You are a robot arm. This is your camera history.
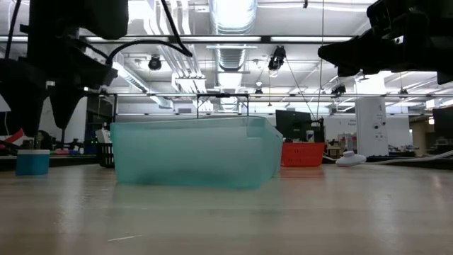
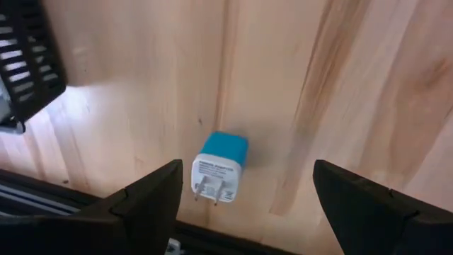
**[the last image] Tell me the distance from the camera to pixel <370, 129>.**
approximately 147 millimetres

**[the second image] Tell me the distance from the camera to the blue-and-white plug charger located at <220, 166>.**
approximately 147 millimetres

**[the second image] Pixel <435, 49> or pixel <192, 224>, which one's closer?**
pixel <435, 49>

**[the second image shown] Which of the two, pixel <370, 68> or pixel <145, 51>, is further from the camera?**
pixel <145, 51>

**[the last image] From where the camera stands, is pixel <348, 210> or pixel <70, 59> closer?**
pixel <348, 210>

